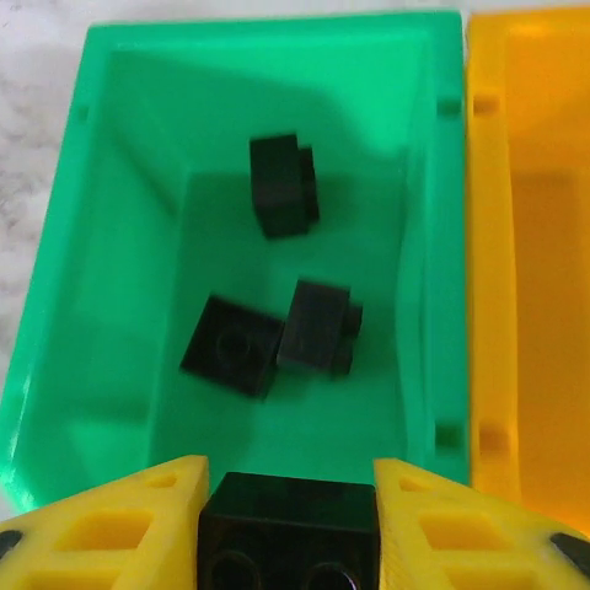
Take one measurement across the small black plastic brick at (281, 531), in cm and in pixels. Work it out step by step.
Physical span: about 2.7 cm
Edges: (199, 531), (377, 531)
Span in pixels = 377 - 199 = 178 px
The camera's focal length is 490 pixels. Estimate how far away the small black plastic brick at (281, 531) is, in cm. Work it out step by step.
Distance from the camera = focal length * physical span / span in pixels = 490 * 2.7 / 178 = 7.4 cm
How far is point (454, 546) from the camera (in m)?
0.072
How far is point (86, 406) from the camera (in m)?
0.152
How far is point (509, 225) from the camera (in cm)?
12.1
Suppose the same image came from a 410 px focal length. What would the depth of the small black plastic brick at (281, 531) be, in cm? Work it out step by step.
Distance from the camera = focal length * physical span / span in pixels = 410 * 2.7 / 178 = 6.2 cm
